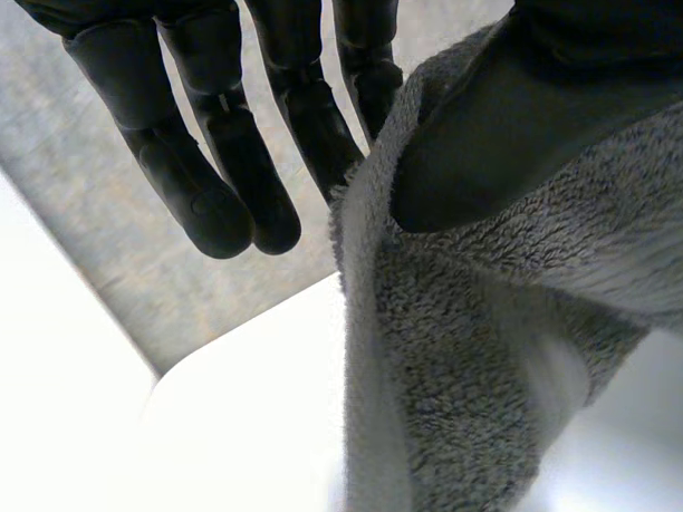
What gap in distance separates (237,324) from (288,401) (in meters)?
0.23

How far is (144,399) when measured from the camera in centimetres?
53.0

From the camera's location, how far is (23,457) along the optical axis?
35.8 cm

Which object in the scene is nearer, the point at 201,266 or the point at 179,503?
the point at 179,503

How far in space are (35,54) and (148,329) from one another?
353 mm

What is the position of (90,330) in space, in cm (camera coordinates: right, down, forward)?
(-29.4, 8.8, 51.5)

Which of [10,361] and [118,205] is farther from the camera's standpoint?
[118,205]

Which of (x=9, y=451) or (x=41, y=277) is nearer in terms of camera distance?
(x=9, y=451)

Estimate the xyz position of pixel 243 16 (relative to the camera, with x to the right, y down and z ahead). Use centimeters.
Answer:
(-11.5, -28.2, 51.2)

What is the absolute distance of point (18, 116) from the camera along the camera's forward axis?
0.51 m

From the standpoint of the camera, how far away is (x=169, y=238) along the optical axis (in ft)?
1.86

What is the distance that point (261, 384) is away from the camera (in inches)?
17.42

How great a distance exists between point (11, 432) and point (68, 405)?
6.6 cm

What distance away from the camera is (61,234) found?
21.61 inches

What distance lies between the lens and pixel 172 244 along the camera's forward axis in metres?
0.57

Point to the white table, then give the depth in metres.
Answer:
(246,432), 0.385 metres

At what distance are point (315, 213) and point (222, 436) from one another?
0.30 metres

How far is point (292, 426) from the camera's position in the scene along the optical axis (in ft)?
1.19
